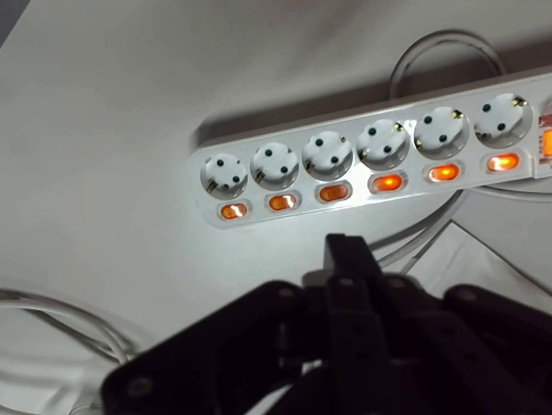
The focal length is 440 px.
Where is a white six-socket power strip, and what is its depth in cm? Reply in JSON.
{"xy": [412, 146], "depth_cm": 32.6}
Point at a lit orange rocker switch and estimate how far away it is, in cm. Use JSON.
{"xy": [387, 182], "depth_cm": 33.9}
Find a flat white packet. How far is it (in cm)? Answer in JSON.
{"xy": [472, 268], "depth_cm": 40.6}
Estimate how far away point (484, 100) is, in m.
0.311
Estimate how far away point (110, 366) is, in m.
0.477
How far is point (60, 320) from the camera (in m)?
0.460
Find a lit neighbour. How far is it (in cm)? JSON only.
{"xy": [444, 172], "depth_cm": 33.1}
